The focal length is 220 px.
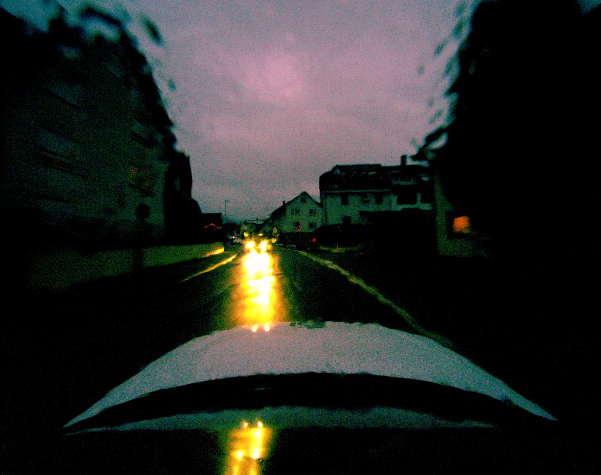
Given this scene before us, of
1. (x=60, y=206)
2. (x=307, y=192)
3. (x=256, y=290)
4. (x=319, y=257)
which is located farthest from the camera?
(x=307, y=192)

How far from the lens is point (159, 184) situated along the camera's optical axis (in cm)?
1495

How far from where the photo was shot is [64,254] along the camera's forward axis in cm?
655

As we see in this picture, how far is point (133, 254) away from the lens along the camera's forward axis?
373 inches

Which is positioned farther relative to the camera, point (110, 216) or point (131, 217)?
point (131, 217)

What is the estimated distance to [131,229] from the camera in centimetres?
1279

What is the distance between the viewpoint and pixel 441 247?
38.0ft

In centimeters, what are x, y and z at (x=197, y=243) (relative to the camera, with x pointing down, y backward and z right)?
(48, -1600, -765)

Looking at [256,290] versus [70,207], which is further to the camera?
[70,207]

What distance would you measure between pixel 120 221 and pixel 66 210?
2.44 m

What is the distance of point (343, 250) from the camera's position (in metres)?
21.1

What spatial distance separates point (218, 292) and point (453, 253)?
10.5m

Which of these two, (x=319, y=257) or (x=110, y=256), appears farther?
(x=319, y=257)

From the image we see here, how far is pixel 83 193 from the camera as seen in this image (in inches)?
408

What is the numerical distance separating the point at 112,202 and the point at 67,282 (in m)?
6.72

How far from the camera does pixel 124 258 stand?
8.99 metres

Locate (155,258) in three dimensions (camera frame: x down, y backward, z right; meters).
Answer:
(1.10, -10.96, -7.29)

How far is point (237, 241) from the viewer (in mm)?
46108

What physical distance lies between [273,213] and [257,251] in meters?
31.4

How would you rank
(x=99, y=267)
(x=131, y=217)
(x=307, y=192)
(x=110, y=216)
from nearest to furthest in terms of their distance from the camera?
(x=99, y=267), (x=110, y=216), (x=131, y=217), (x=307, y=192)

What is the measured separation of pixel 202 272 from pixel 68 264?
174 inches

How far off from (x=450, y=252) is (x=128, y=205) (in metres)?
17.3

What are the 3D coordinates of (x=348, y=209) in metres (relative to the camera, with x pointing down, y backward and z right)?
(-3.11, -26.40, 5.11)
